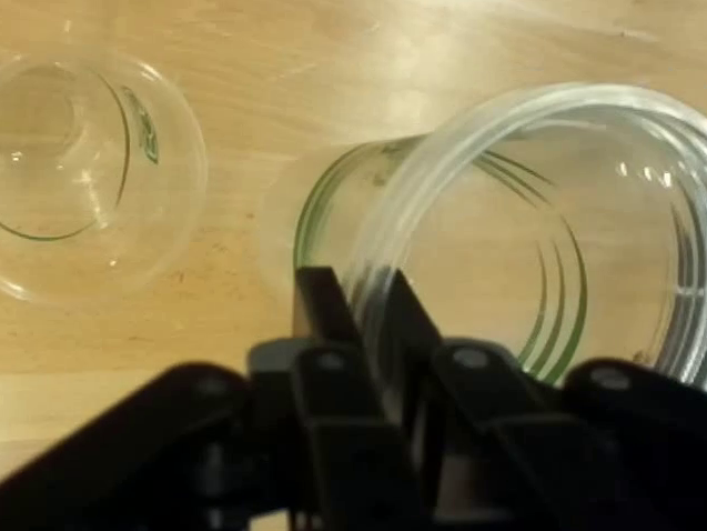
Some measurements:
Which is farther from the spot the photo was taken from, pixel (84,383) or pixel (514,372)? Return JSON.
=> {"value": "pixel (84,383)"}
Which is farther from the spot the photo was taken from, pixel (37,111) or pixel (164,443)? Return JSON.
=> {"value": "pixel (37,111)"}
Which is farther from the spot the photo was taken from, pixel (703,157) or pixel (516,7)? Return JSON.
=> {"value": "pixel (516,7)"}
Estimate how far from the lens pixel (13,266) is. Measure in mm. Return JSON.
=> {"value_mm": 383}
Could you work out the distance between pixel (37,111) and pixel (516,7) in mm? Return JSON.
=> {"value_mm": 262}
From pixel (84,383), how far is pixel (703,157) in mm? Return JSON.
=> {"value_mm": 331}
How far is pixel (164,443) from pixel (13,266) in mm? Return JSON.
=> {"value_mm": 316}
